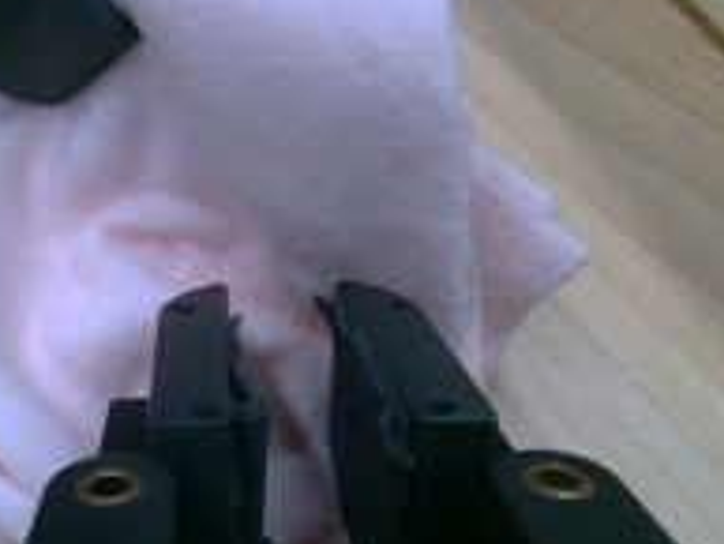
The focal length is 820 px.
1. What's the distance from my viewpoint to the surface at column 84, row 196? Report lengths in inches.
3.6 inches
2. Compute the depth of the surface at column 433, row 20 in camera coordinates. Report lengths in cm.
8.0 centimetres
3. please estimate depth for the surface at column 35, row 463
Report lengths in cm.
8.8 centimetres
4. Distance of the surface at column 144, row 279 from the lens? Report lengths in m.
0.094 metres
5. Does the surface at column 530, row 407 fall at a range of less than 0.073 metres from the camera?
No
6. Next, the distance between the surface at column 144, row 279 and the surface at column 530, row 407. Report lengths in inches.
2.5 inches
